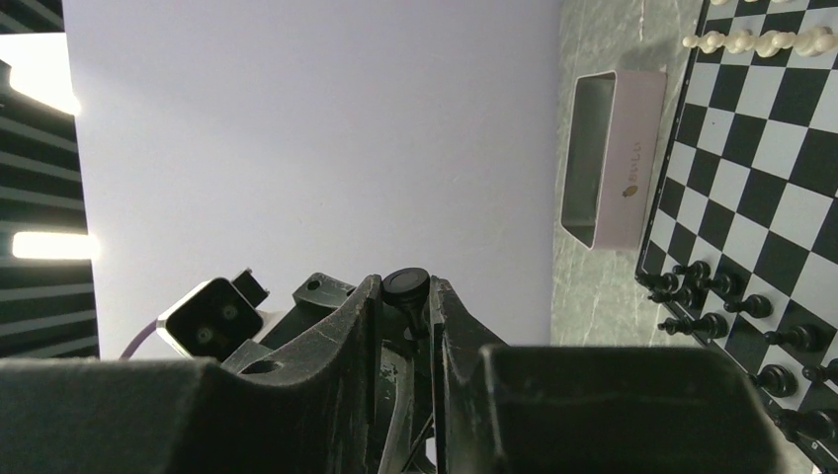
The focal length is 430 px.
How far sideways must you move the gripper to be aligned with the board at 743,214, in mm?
It's 226 mm to the right.
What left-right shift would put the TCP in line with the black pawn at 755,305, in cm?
Best guess: 21.8 cm to the right.
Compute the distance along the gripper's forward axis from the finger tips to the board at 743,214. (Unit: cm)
Around 12.1 cm forward.
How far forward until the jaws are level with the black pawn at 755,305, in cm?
About 6.1 cm.
